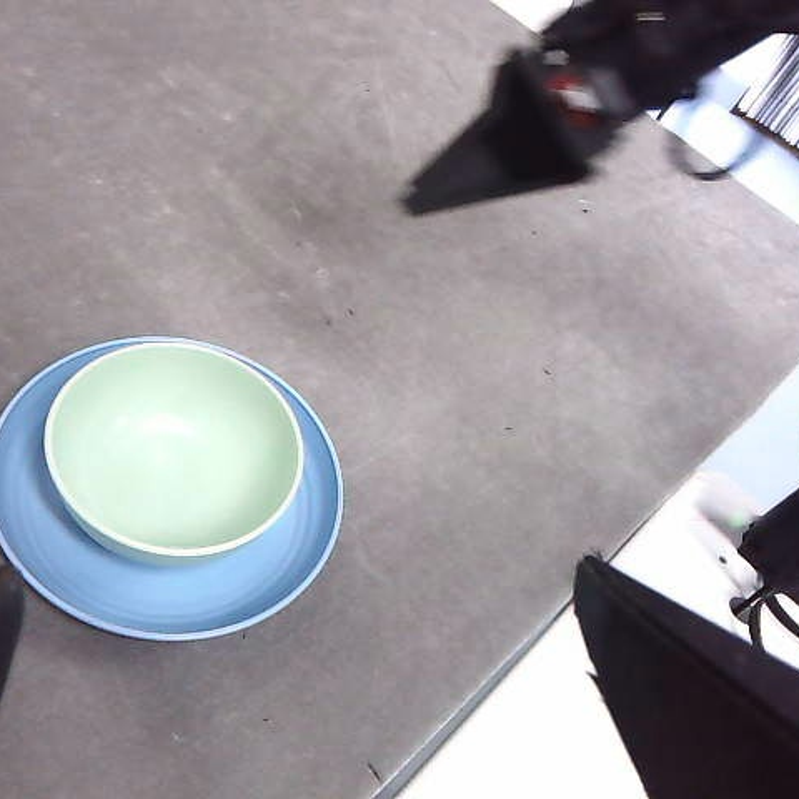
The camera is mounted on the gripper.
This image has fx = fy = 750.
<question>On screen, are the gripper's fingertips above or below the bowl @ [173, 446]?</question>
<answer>below</answer>
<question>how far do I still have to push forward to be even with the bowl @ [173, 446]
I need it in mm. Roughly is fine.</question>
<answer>310 mm</answer>
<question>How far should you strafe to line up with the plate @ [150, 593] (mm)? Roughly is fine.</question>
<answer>81 mm left</answer>
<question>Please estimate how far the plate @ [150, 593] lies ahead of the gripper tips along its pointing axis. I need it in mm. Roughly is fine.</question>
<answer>233 mm</answer>
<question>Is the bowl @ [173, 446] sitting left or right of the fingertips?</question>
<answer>left</answer>
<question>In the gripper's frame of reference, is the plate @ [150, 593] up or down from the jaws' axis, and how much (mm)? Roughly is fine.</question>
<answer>164 mm down</answer>
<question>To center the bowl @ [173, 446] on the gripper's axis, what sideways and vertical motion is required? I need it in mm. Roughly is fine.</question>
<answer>78 mm left, 114 mm down</answer>
